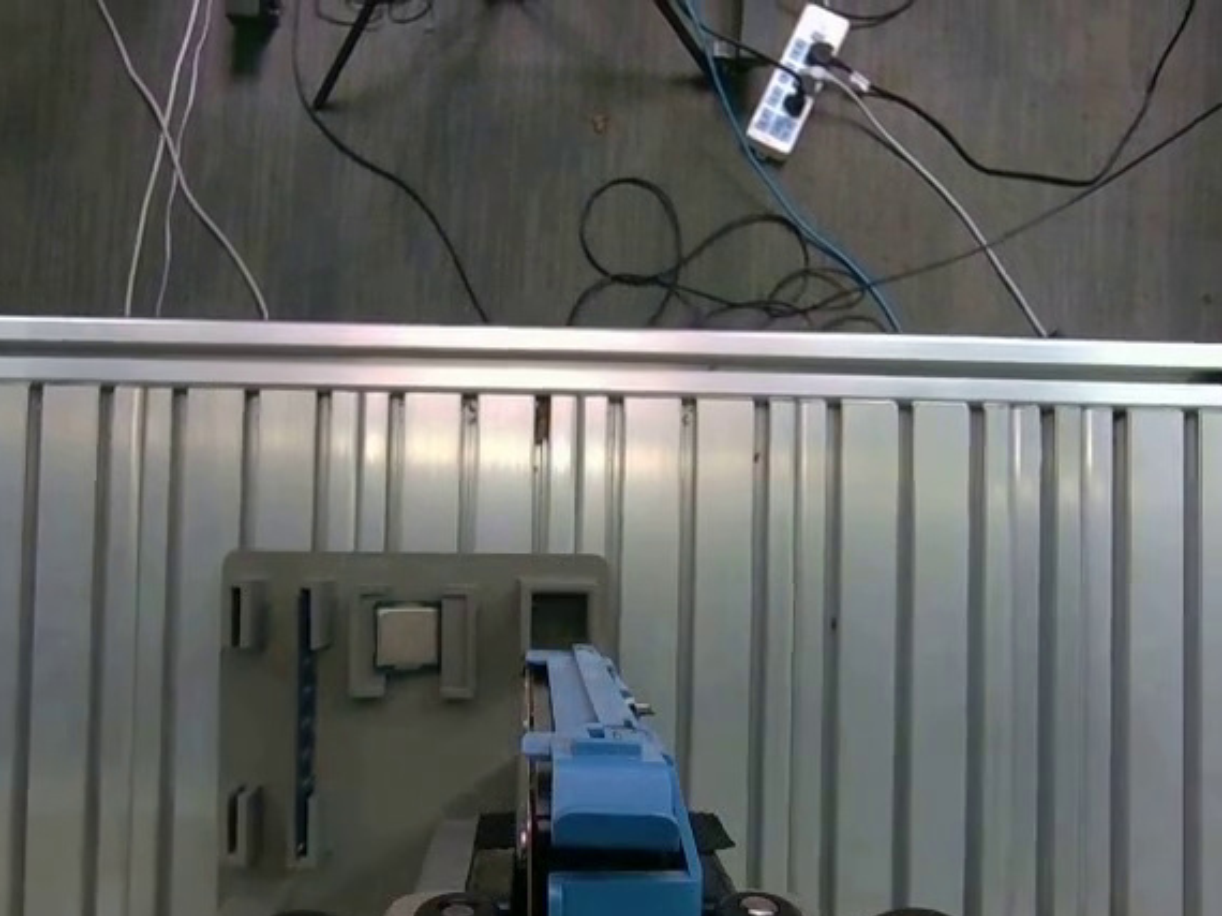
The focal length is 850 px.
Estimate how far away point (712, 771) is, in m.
0.46
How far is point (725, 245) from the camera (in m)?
1.32
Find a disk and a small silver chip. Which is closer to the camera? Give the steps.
Disk: at (607, 826), depth ≈ 12.1 cm
Small silver chip: at (408, 638), depth ≈ 44.3 cm
Depths: 12.1 < 44.3
Closer to the camera: disk
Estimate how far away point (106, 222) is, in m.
1.32
